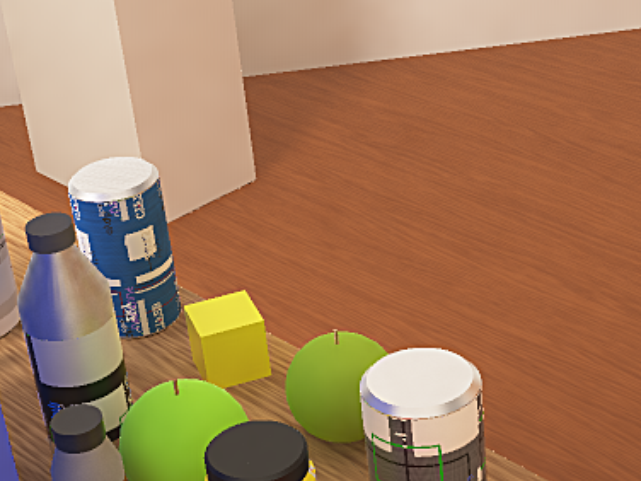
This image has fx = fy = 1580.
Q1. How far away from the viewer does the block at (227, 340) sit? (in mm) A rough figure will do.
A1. 1076mm.

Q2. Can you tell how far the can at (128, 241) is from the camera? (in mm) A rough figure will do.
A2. 1116mm.

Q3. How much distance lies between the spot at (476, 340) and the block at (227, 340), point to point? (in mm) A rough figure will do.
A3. 1517mm.

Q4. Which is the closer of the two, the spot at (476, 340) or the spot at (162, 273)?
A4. The spot at (162, 273).

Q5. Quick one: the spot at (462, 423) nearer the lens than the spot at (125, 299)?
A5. Yes.

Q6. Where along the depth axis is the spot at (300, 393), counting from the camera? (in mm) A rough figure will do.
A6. 995mm.

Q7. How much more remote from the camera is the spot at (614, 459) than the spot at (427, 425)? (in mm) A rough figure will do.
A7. 1415mm.

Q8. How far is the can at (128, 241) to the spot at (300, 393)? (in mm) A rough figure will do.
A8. 198mm.

